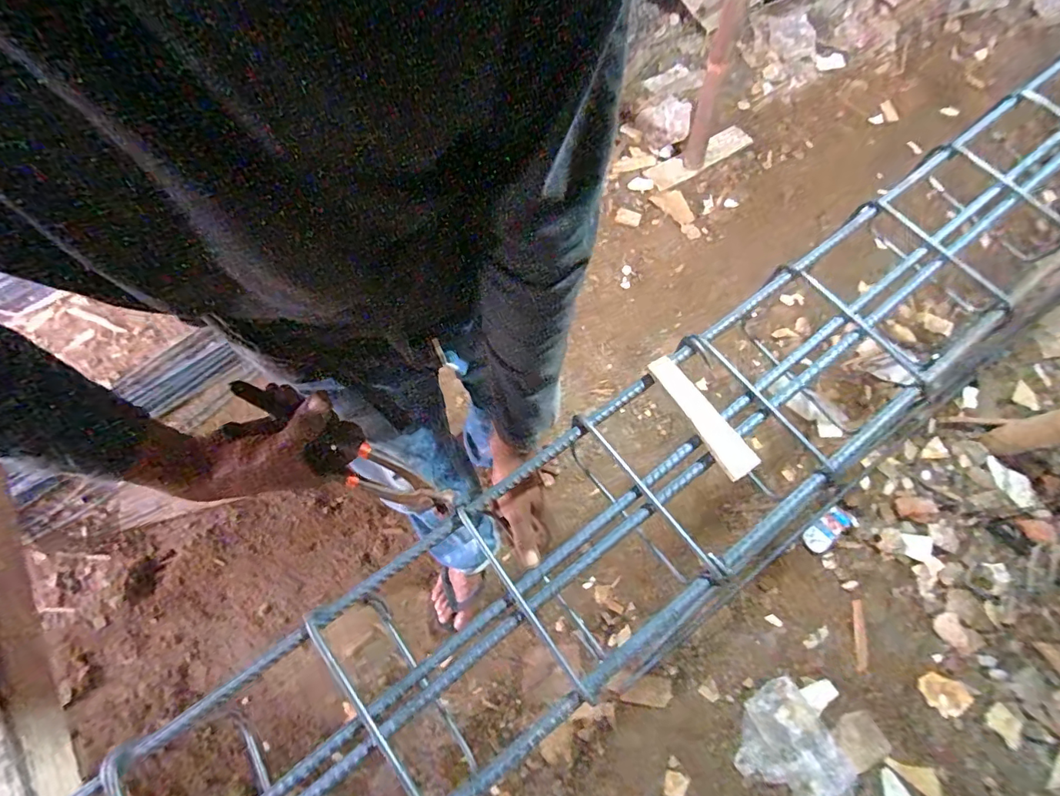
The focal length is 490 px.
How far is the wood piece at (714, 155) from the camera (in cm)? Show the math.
Edges: (653, 183), (748, 135)
Actual span ~ 36.1 cm
Span in the image = sqrt((748 - 653)**2 + (183 - 135)**2) = 106 px
Distance from the camera = focal length * actual span / span in the image = 490 * 36.1 / 106 = 166.9 cm
